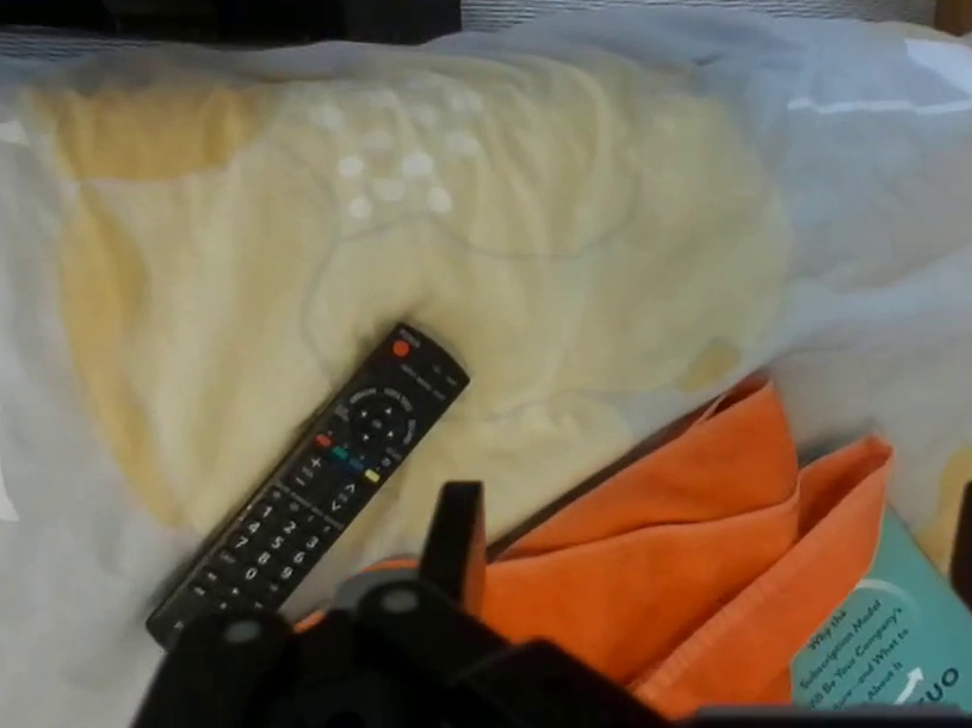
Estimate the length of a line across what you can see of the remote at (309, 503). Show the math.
True size ≈ 4.7 cm
Edges: (272, 472), (342, 531)
Apparent size = sqrt((342 - 272)^2 + (531 - 472)^2) = 92 px
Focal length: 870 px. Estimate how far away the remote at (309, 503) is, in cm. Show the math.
Depth = focal length * true size / apparent size = 870 * 4.7 / 92 = 44.4 cm
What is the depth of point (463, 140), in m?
0.466
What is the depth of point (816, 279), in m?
0.528
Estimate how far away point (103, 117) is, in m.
0.429
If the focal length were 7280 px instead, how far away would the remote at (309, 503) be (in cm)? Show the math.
Depth = focal length * true size / apparent size = 7280 * 4.7 / 92 = 371.9 cm
